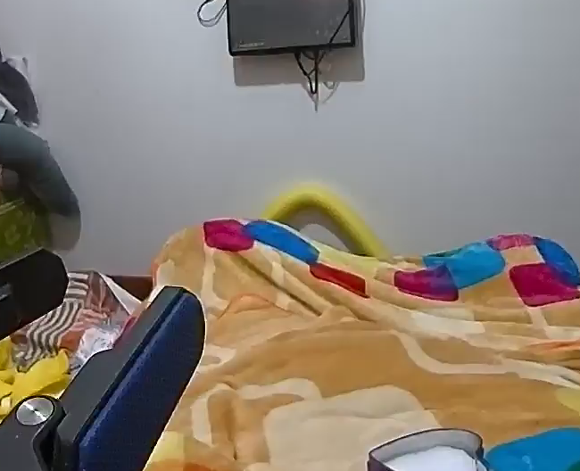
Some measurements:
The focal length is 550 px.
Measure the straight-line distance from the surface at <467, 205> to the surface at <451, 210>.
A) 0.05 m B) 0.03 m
A
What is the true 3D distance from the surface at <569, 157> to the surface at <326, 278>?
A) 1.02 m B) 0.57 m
A
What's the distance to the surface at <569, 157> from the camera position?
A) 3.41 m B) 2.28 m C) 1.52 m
C
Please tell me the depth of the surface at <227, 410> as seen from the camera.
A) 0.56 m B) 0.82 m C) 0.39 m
A
